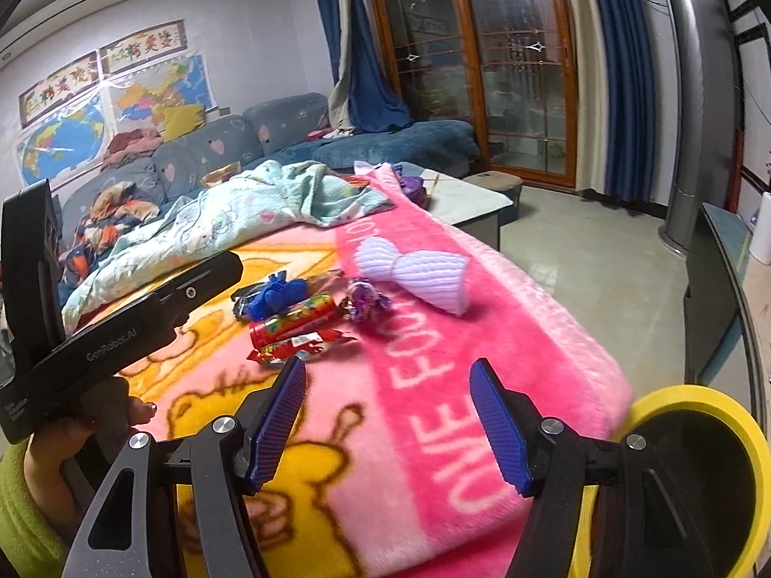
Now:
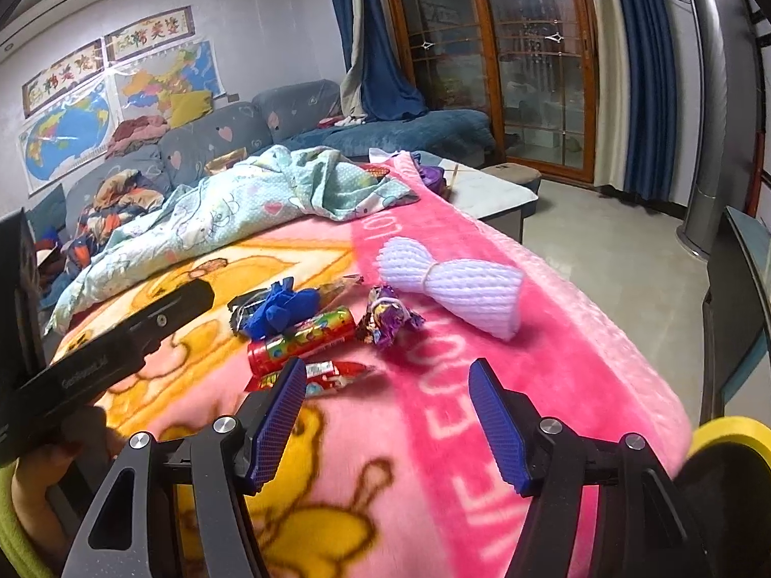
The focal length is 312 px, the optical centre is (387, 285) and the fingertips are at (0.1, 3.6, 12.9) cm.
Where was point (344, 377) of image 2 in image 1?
[327, 342]
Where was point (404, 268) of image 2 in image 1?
[375, 261]
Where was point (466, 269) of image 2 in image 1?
[422, 257]
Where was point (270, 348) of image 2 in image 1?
[268, 325]
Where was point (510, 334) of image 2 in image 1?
[461, 310]
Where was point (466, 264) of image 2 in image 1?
[423, 254]
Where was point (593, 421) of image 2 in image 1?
[531, 376]
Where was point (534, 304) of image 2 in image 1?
[485, 288]
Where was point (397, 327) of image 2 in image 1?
[367, 303]
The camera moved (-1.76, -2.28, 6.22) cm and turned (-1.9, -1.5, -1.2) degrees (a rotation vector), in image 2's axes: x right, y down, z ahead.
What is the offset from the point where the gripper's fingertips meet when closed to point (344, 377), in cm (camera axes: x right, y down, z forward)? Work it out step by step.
Match in image 1: (327, 342)
Lens distortion: small
Corrected for the turn = (327, 342) rotated by (1.9, 1.5, 1.2) degrees = (335, 330)
Disparity in y = 330 - 377 = -47 px
Pixels from centre = 330 - 285 = 45 px
Depth = (focal length × move down - pixels from centre × move ahead) / disparity = (312 × (-2.28) - 45 × 6.22) / (-47) = (-711.36 - 279.9) / (-47) = -991.26 / (-47) = 21.1 cm
Right of the camera ≈ -3.0 cm
Down from the camera ≈ 6.4 cm
From the fingertips = (right, down, depth) - fingertips = (-3.0, 6.4, 21.1) - (0.1, 3.6, 12.9) = (-3.1, 2.8, 8.2) cm
Would closing now pinch that exact spot? no
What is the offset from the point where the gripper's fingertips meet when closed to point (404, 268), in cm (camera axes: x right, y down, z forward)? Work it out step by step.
Match in image 1: (375, 261)
Lens distortion: small
Corrected for the turn = (375, 261) rotated by (1.9, 1.5, 1.2) degrees = (384, 250)
Disparity in x = 384 - 404 = -20 px
Pixels from centre = 384 - 387 = -3 px
Depth = (focal length × move right - pixels from centre × move ahead) / disparity = (312 × (-1.76) - (-3) × 6.22) / (-20) = (-549.12 - (-18.66)) / (-20) = -530.46 / (-20) = 26.5 cm
Right of the camera = (x - centre x) × depth / focal length = (404 - 387) × 26.5 / 312 = 1.4 cm
Down from the camera = (y - centre y) × depth / focal length = (268 - 285) × 26.5 / 312 = -1.4 cm
From the fingertips = (right, down, depth) - fingertips = (1.4, -1.4, 26.5) - (0.1, 3.6, 12.9) = (1.3, -5.0, 13.6) cm
Would closing now pinch that exact spot? no
